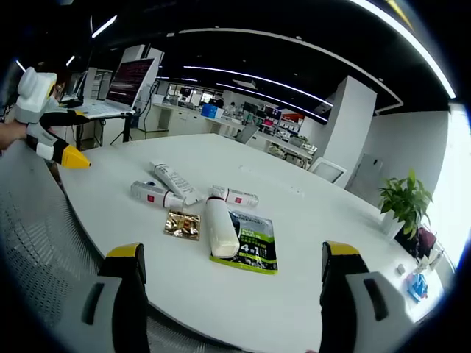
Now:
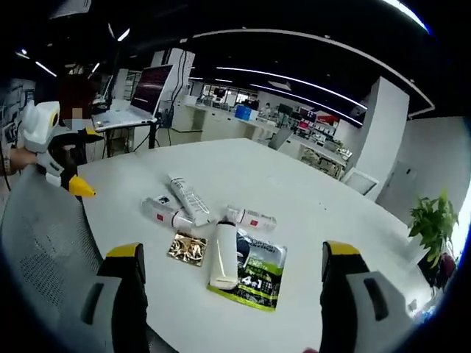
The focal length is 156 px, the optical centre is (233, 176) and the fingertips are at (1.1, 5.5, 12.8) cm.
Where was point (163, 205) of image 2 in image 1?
[153, 187]
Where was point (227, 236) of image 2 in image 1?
[220, 208]
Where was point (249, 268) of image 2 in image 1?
[244, 237]
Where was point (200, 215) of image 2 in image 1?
[189, 194]
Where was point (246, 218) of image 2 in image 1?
[230, 196]
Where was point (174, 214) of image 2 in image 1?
[165, 194]
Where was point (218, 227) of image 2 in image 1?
[210, 203]
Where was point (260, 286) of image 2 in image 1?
[258, 252]
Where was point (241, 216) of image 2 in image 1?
[226, 195]
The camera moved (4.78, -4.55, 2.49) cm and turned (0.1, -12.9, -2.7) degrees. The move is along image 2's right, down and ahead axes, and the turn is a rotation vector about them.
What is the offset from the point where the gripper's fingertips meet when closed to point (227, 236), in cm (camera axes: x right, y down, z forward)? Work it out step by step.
Same point in image 1: (220, 208)
Lens distortion: too large to triangulate
Estimated depth ≈ 26.0 cm
Right of the camera ≈ -1.2 cm
Down from the camera ≈ 10.6 cm
Offset = (right, down, depth) - fingertips = (-1.2, 10.6, 26.0) - (1.1, 5.5, 12.8) = (-2.3, 5.1, 13.2) cm
Is that point where the fingertips would close? no
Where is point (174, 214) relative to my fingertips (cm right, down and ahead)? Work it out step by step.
Same point in image 1: (165, 194)
Lens distortion: small
With the camera's turn undone = (165, 194) rotated by (-0.1, 12.9, 2.7) degrees = (203, 191)
Disparity in x = 203 - 174 = 29 px
Pixels from centre = 203 - 233 = -30 px
Depth = (focal length · move right - pixels from centre · move ahead) / disparity = (156 · 4.78 - (-30) · 2.49) / 29 = (745.68 - (-74.7)) / 29 = 820.38 / 29 = 28.3 cm
Right of the camera ≈ -11.5 cm
Down from the camera ≈ 7.5 cm
Offset = (right, down, depth) - fingertips = (-11.5, 7.5, 28.3) - (1.1, 5.5, 12.8) = (-12.6, 2.0, 15.5) cm
Is that point where the fingertips would close? no
